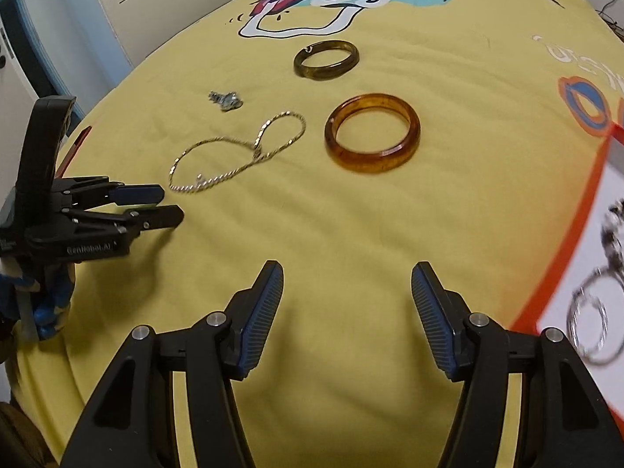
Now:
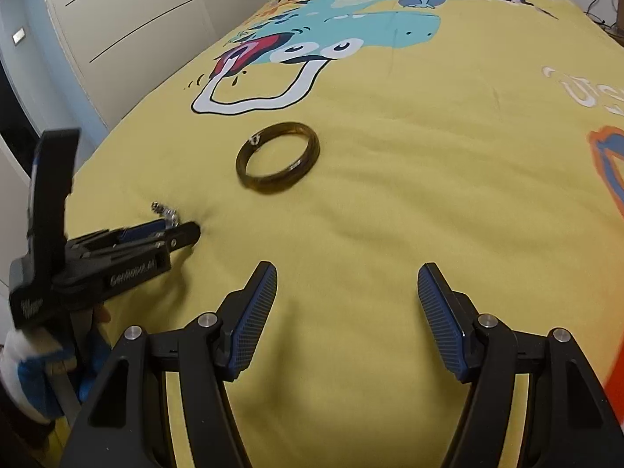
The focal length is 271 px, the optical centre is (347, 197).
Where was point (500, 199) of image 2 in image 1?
[484, 91]
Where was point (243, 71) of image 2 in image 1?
[286, 11]
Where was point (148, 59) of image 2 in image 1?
[176, 4]
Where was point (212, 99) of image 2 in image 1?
[259, 28]
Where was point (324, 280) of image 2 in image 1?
[366, 119]
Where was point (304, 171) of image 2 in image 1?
[349, 67]
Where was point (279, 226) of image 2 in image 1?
[331, 94]
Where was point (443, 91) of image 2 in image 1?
[451, 35]
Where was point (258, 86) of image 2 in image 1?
[303, 20]
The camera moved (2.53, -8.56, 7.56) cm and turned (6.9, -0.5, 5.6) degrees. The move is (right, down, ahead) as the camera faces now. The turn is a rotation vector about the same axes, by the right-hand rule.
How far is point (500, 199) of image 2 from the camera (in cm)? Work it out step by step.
Same point in image 1: (484, 91)
Lens distortion: too large to triangulate
Estimated depth ~ 14.9 cm
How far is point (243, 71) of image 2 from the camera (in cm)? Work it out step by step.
Same point in image 1: (286, 11)
Lens distortion: too large to triangulate
Estimated depth ~ 39.0 cm
